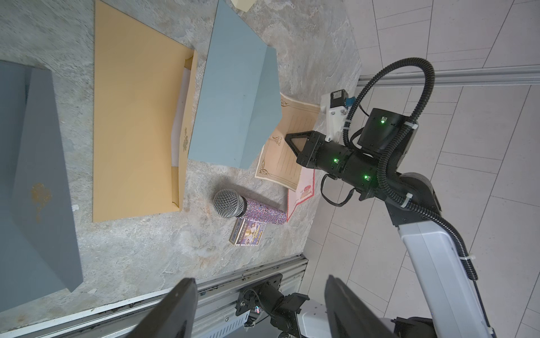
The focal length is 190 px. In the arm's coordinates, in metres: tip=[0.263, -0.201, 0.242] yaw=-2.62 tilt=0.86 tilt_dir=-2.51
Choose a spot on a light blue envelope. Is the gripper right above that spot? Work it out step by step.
Light blue envelope: pixel (239, 110)
Where the gripper would land: (122, 173)
Error right in the picture ≈ 0.192 m
Error up in the picture ≈ 0.059 m
Picture right, in the arm's axes = (cos(yaw), sin(yaw)) = (cos(-2.62), sin(-2.62)) = (-0.867, -0.498)
Picture up, in the arm's axes = (-sin(yaw), cos(yaw)) = (0.498, -0.867)
Move = error right × picture right + error up × picture up = 0.192 × (-0.867, -0.498) + 0.059 × (0.498, -0.867) = (-0.137, -0.147) m
Goal = tip + move = (0.263, -0.201) + (-0.137, -0.147) = (0.126, -0.348) m
Distance to move = √((-0.137)² + (-0.147)²) = 0.201 m
Lined up (within 0.02 m)? 0.201 ≥ 0.02, so no
